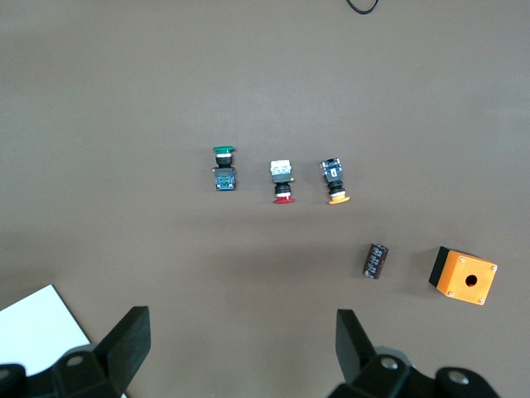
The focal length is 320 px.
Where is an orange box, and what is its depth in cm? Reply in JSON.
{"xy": [462, 275], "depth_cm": 55.8}
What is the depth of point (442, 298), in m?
0.629
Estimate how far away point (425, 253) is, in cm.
61.8
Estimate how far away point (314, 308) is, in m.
0.636
